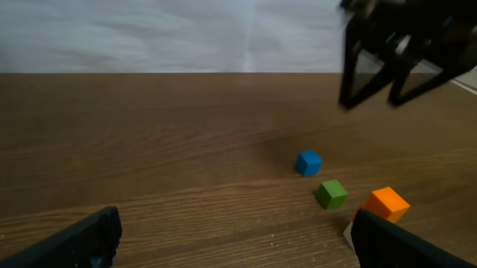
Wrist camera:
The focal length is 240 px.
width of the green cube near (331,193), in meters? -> 0.037
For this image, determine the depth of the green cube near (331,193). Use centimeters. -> 31.0
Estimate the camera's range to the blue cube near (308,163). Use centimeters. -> 35.4
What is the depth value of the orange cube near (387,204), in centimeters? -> 24.4
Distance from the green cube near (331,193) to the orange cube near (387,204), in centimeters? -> 7.3
